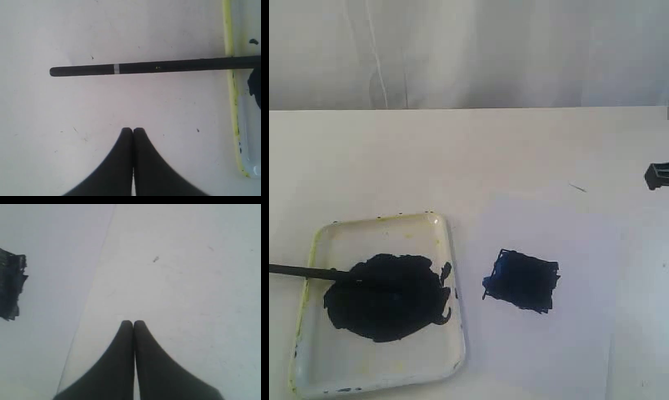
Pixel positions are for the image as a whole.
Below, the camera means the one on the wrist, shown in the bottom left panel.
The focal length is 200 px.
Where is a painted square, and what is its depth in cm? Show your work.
Pixel: (10, 287)
Edges: (14, 254), (14, 320)
Size in pixels = 320 - 254 = 66 px
Real size ≈ 8.1 cm
Distance = focal length × real size / size in pixels = 200 × 8.1 / 66 = 24.5 cm
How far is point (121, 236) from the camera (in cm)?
22.0
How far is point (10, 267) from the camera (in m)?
0.240
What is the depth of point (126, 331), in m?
0.102
